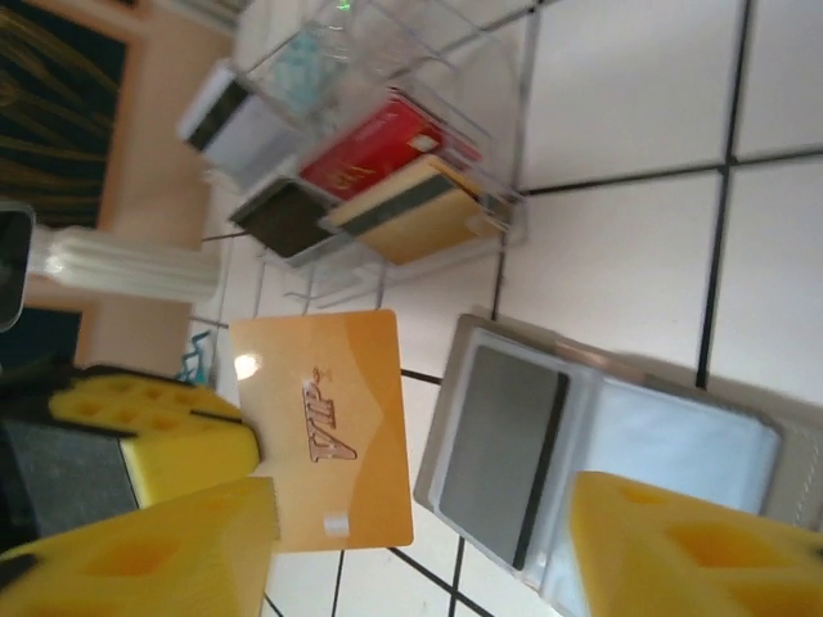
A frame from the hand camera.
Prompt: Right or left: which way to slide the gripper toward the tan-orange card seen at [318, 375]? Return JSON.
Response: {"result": "left"}

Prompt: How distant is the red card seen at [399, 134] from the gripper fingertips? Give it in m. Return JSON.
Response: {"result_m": 0.178}

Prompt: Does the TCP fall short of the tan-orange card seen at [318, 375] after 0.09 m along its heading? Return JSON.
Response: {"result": false}

